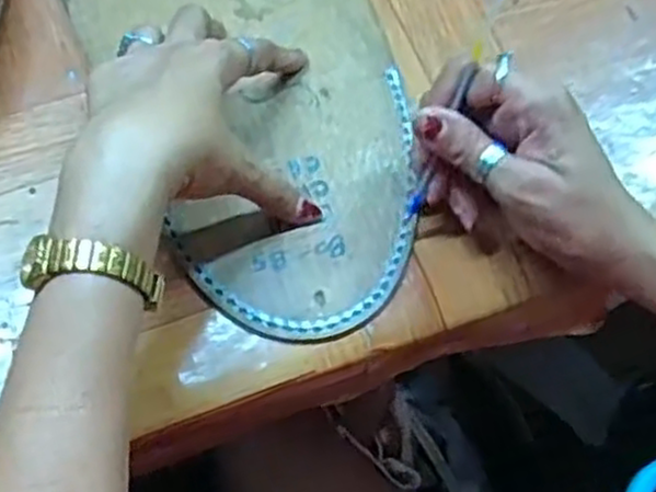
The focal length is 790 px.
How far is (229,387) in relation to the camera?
381mm

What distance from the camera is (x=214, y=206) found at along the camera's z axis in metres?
0.416

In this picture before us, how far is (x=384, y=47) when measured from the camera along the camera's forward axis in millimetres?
476

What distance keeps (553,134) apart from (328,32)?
0.539 feet

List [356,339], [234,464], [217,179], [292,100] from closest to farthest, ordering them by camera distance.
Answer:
[217,179] < [356,339] < [292,100] < [234,464]

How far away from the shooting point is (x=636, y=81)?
48.4 centimetres

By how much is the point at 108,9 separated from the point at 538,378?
1.803 ft

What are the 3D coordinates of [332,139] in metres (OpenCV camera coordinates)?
(0.001, -0.057, 0.444)

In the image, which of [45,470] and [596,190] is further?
[596,190]

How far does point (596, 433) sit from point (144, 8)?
2.034 feet

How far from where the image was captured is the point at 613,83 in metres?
0.482

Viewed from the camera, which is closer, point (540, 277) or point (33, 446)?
point (33, 446)

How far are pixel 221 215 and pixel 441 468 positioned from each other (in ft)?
0.923

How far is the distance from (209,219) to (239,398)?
97 mm

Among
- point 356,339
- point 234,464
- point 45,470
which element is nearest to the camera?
point 45,470

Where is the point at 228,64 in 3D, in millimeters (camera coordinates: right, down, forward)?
(-48, -85, 384)

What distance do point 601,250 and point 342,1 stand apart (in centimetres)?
21.8

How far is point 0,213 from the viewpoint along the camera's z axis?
0.409 metres

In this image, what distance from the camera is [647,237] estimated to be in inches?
14.87

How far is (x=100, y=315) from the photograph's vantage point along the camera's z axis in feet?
0.951

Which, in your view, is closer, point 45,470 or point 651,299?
point 45,470

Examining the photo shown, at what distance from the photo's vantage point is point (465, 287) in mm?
416

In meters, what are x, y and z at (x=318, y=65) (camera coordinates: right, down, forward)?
(-0.007, -0.101, 0.467)
